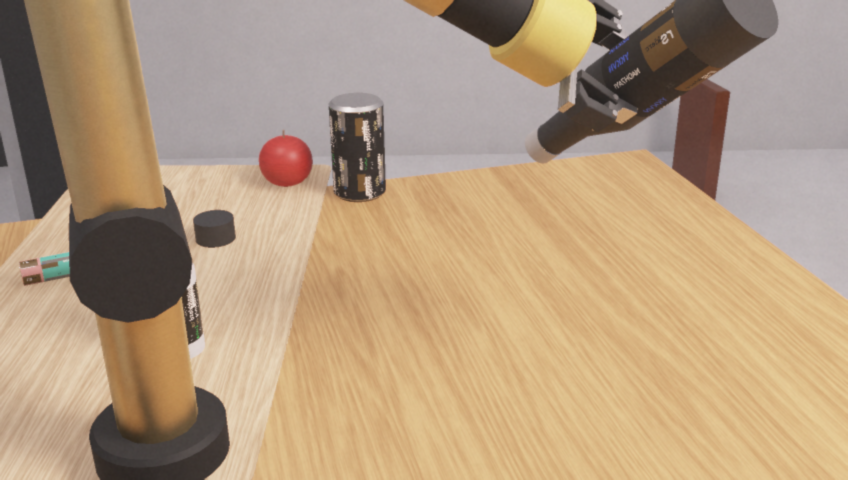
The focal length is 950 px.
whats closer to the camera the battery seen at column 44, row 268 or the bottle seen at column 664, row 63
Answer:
the bottle
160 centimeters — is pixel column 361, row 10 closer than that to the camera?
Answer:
no
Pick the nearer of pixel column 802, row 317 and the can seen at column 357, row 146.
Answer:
pixel column 802, row 317
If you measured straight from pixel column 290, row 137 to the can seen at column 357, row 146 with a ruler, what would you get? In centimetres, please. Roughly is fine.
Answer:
around 11 centimeters
